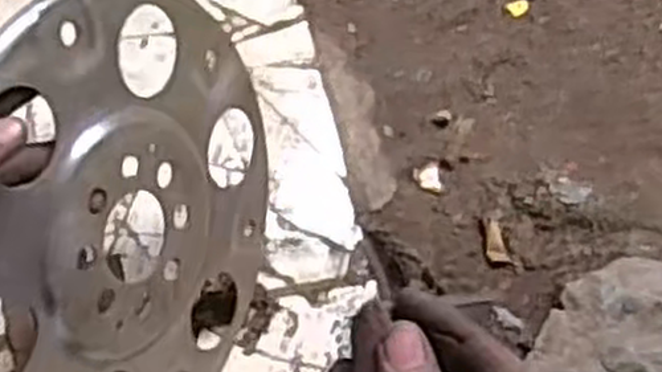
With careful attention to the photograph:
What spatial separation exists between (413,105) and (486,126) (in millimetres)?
53

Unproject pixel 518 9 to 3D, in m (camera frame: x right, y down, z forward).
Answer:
(0.139, -0.132, 0.795)

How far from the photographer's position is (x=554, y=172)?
0.74 metres

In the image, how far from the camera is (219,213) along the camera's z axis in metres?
0.62

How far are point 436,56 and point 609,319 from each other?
8.92 inches

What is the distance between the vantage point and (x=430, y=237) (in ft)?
2.32

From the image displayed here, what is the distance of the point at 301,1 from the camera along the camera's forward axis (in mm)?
774

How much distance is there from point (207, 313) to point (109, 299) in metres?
0.14

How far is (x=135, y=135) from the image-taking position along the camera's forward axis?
21.22 inches

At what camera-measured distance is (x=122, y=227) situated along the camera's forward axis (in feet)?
2.26

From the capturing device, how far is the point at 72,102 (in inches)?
19.71

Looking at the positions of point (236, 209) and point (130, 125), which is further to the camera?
point (236, 209)

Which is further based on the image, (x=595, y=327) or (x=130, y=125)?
(x=595, y=327)

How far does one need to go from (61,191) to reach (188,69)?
111 millimetres

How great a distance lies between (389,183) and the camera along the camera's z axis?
72.0 cm

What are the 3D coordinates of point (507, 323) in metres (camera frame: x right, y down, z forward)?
(0.112, 0.088, 0.679)

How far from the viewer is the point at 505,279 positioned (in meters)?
0.70

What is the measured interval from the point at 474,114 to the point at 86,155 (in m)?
0.33

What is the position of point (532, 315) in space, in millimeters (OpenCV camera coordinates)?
(128, 83, 681)

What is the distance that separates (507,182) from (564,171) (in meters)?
0.04
